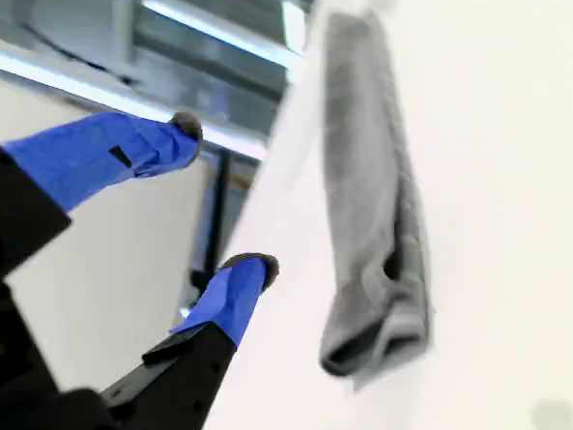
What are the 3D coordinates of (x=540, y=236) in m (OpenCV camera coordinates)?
(0.107, 0.009, 0.184)

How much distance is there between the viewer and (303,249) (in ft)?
1.455

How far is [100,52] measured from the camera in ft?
6.192

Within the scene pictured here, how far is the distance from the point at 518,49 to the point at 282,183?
1.338ft

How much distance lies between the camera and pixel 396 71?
1.108 feet

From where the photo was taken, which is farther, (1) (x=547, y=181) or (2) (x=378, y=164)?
(2) (x=378, y=164)

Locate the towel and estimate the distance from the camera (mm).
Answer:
(367, 201), 331 mm

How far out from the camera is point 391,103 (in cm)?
33.5

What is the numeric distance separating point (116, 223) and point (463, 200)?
70.5 centimetres

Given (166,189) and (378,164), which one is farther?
(166,189)

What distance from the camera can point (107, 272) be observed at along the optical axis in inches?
30.49

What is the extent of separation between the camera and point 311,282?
0.400 metres

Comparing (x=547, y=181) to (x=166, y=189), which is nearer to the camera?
(x=547, y=181)

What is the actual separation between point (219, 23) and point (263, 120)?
0.464 metres

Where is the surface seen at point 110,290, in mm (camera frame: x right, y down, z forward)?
(-307, 132, 766)

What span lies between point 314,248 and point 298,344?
0.293ft

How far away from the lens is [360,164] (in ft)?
1.168

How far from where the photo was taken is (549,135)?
19.1 cm
